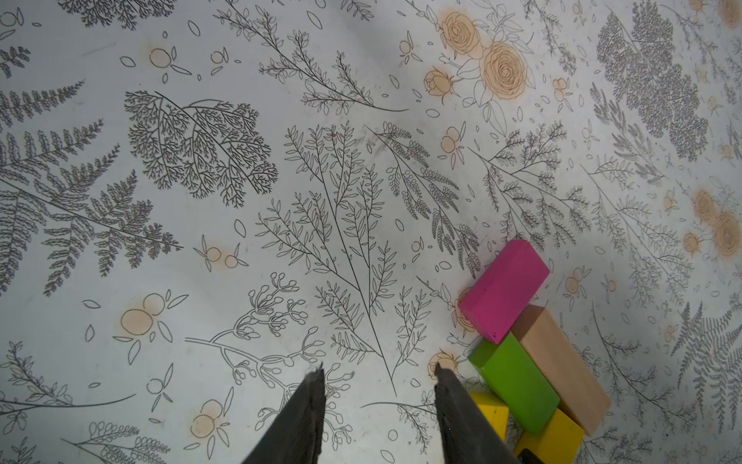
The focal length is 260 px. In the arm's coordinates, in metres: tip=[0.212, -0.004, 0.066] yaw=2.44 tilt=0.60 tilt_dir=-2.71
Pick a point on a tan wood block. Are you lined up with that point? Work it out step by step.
Tan wood block: at (545, 342)
Where the gripper would land if lowered straight down: (345, 332)
Error right in the image ≈ 0.133 m
Error up in the image ≈ -0.013 m
Image right, in the arm's axes = (cos(yaw), sin(yaw)) = (cos(2.44), sin(2.44)) = (-0.764, 0.645)
Image up, in the arm's axes = (-sin(yaw), cos(yaw)) = (-0.645, -0.764)
Move = error right × image right + error up × image up = 0.133 × (-0.764, 0.645) + (-0.013) × (-0.645, -0.764) = (-0.093, 0.096) m
Goal = tip + move = (0.212, -0.004) + (-0.093, 0.096) = (0.119, 0.092) m
Length of the move = √((-0.093)² + 0.096²) = 0.134 m
Lined up (within 0.02 m)? 0.134 ≥ 0.02, so no
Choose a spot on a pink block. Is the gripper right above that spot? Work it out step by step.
Pink block: at (493, 303)
Where the gripper would land if lowered straight down: (345, 332)
Error right in the image ≈ 0.092 m
Error up in the image ≈ 0.014 m
Image right, in the arm's axes = (cos(yaw), sin(yaw)) = (cos(2.44), sin(2.44)) = (-0.764, 0.645)
Image up, in the arm's axes = (-sin(yaw), cos(yaw)) = (-0.645, -0.764)
Move = error right × image right + error up × image up = 0.092 × (-0.764, 0.645) + 0.014 × (-0.645, -0.764) = (-0.079, 0.049) m
Goal = tip + move = (0.212, -0.004) + (-0.079, 0.049) = (0.133, 0.045) m
Length of the move = √((-0.079)² + 0.049²) = 0.093 m
Lined up (within 0.02 m)? 0.093 ≥ 0.02, so no
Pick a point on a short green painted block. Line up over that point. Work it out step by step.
Short green painted block: at (514, 377)
Where the gripper would land if lowered straight down: (345, 332)
Error right in the image ≈ 0.107 m
Error up in the image ≈ -0.032 m
Image right, in the arm's axes = (cos(yaw), sin(yaw)) = (cos(2.44), sin(2.44)) = (-0.764, 0.645)
Image up, in the arm's axes = (-sin(yaw), cos(yaw)) = (-0.645, -0.764)
Move = error right × image right + error up × image up = 0.107 × (-0.764, 0.645) + (-0.032) × (-0.645, -0.764) = (-0.061, 0.093) m
Goal = tip + move = (0.212, -0.004) + (-0.061, 0.093) = (0.151, 0.089) m
Length of the move = √((-0.061)² + 0.093²) = 0.111 m
Lined up before the move (within 0.02 m)? 0.111 ≥ 0.02, so no
